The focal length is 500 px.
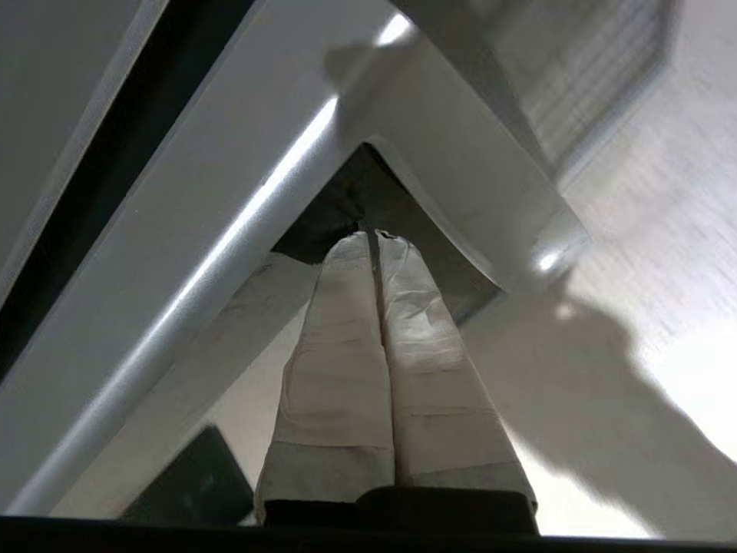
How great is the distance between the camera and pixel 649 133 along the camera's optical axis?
0.317 metres

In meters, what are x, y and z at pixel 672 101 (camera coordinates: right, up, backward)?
(0.182, 0.105, -0.313)

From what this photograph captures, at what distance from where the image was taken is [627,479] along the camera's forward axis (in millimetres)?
309

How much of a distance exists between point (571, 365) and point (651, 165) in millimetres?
132

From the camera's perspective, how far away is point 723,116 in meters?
0.302

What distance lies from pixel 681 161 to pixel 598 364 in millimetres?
131

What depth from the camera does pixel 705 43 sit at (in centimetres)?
30.8

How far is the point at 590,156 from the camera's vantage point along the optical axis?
0.328 m

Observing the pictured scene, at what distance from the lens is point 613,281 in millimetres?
320

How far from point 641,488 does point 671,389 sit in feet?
0.202

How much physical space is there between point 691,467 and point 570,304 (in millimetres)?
111

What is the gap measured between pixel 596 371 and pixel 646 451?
52 millimetres

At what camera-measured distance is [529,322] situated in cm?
33.9

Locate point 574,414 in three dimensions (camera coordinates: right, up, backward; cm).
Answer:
(12.9, -8.7, -32.4)

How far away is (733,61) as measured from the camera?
0.303 m

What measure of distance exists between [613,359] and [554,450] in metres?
0.069

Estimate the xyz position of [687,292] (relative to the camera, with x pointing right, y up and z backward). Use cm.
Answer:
(18.5, -0.9, -30.4)

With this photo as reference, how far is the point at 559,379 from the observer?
32.9 cm
